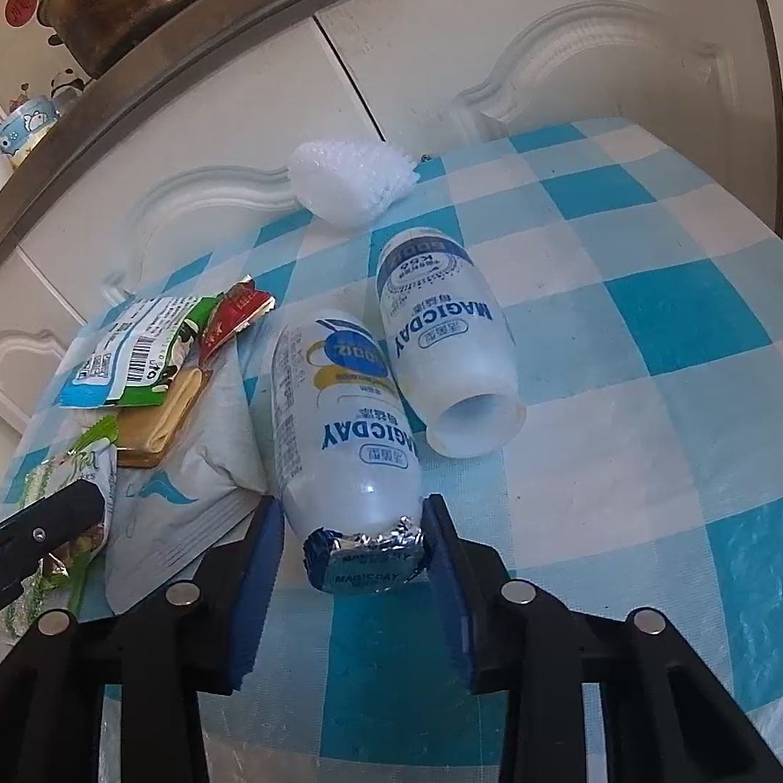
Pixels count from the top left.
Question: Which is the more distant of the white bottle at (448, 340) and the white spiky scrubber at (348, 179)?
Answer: The white spiky scrubber is further away.

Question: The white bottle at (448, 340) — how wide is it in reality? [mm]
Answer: About 39 millimeters across.

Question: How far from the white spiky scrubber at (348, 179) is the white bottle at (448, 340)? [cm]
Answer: It comes to 17.9 centimeters.

